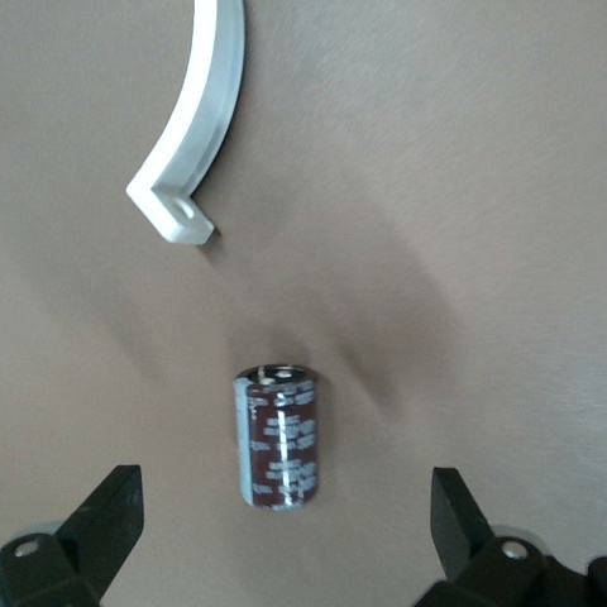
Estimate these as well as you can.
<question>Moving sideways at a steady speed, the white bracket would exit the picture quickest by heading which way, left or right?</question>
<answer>Left.</answer>
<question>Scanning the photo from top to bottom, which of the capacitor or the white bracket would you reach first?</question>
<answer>The white bracket.</answer>
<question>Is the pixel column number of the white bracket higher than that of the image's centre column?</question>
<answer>No.</answer>
